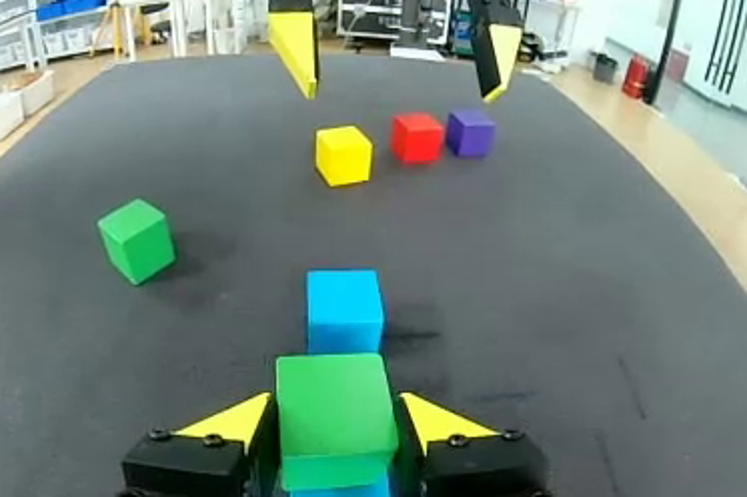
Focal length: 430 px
Which way the purple cube located at (469, 135) moves to reach the green cube located at (331, 395), left or right in the image: left.
Which way the blue cube located at (345, 301) moves to reach the purple cube located at (469, 135), left or right in the image: right.
If the robot picked up the yellow cube located at (345, 151), it would carry it to the purple cube located at (469, 135) by moving it to the right in the frame.
Toward the blue cube located at (345, 301), the yellow cube located at (345, 151) must move in the image in this vertical direction: down.
toward the green cube located at (331, 395), the camera-relative depth direction for the purple cube located at (469, 135): closer
toward the green cube located at (331, 395), the camera-relative depth direction for the blue cube located at (345, 301): closer
the depth move for the yellow cube located at (345, 151) to reach the blue cube located at (345, 301), relative to the camera, is closer
Sliding the green cube located at (331, 395) over to the yellow cube located at (345, 151) would move it in the image in this vertical direction: up.
